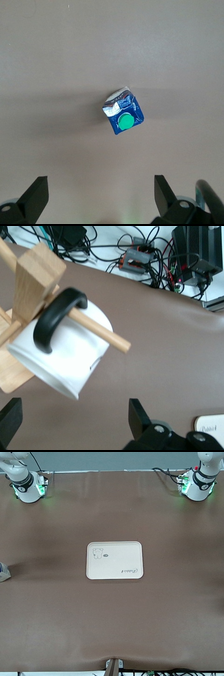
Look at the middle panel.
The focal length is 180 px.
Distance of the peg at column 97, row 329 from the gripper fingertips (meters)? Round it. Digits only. 0.08
